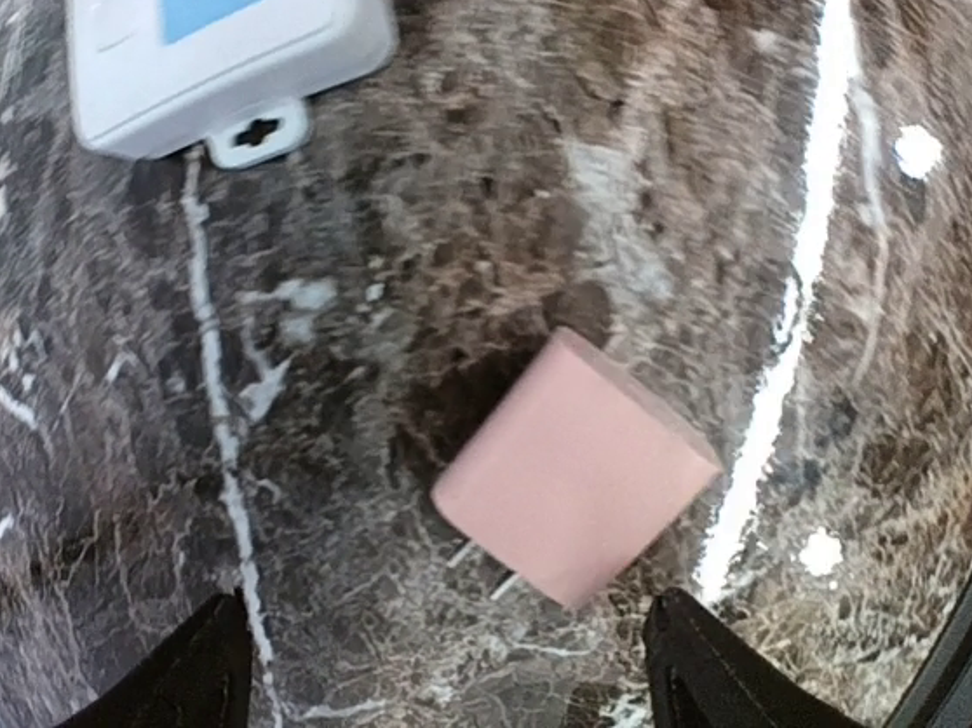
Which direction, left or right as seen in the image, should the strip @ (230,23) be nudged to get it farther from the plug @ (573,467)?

left

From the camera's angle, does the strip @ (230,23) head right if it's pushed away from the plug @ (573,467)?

no

